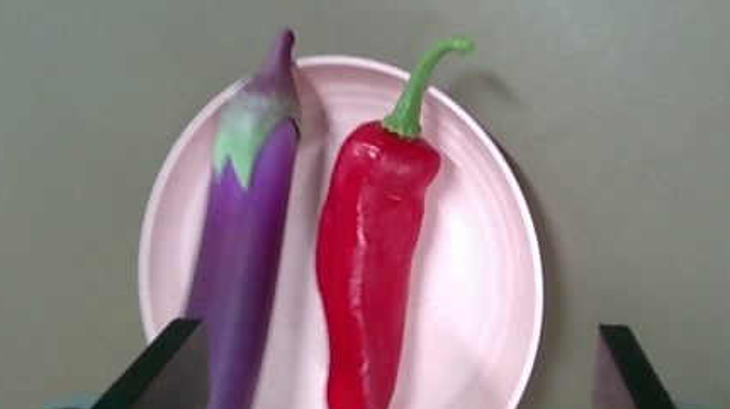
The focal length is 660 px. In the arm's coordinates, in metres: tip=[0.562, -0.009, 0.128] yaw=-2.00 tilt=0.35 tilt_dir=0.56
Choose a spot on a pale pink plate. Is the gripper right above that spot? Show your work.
Pale pink plate: pixel (481, 277)
Where the gripper would land: (504, 285)
Offset right in the picture ≈ -0.011 m
Offset up in the picture ≈ 0.003 m
Picture right, in the arm's axes = (cos(yaw), sin(yaw)) = (cos(-2.00), sin(-2.00)) = (-0.416, -0.909)
Picture up, in the arm's axes = (-sin(yaw), cos(yaw)) = (0.909, -0.416)
Move = offset right * picture right + offset up * picture up = -0.011 * (-0.416, -0.909) + 0.003 * (0.909, -0.416) = (0.007, 0.009) m
New position = tip + move = (0.562, -0.009) + (0.007, 0.009) = (0.569, 0.000) m
Length of the move = sqrt(0.007^2 + 0.009^2) = 0.011 m
Lined up (within 0.02 m)? 0.011 < 0.02, so yes
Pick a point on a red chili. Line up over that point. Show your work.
Red chili: pixel (370, 277)
Where the gripper would land: (504, 285)
Offset right in the picture ≈ -0.050 m
Offset up in the picture ≈ 0.006 m
Picture right, in the arm's axes = (cos(yaw), sin(yaw)) = (cos(-2.00), sin(-2.00)) = (-0.416, -0.909)
Picture up, in the arm's axes = (-sin(yaw), cos(yaw)) = (0.909, -0.416)
Move = offset right * picture right + offset up * picture up = -0.050 * (-0.416, -0.909) + 0.006 * (0.909, -0.416) = (0.026, 0.043) m
New position = tip + move = (0.562, -0.009) + (0.026, 0.043) = (0.588, 0.034) m
Length of the move = sqrt(0.026^2 + 0.043^2) = 0.050 m
Already lined up (within 0.02 m)? 0.050 >= 0.02, so no
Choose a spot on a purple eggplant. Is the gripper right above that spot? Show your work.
Purple eggplant: pixel (243, 243)
Where the gripper would land: (504, 285)
Offset right in the picture ≈ -0.103 m
Offset up in the picture ≈ 0.020 m
Picture right, in the arm's axes = (cos(yaw), sin(yaw)) = (cos(-2.00), sin(-2.00)) = (-0.416, -0.909)
Picture up, in the arm's axes = (-sin(yaw), cos(yaw)) = (0.909, -0.416)
Move = offset right * picture right + offset up * picture up = -0.103 * (-0.416, -0.909) + 0.020 * (0.909, -0.416) = (0.061, 0.085) m
New position = tip + move = (0.562, -0.009) + (0.061, 0.085) = (0.623, 0.076) m
Length of the move = sqrt(0.061^2 + 0.085^2) = 0.105 m
Lined up (within 0.02 m)? 0.105 >= 0.02, so no
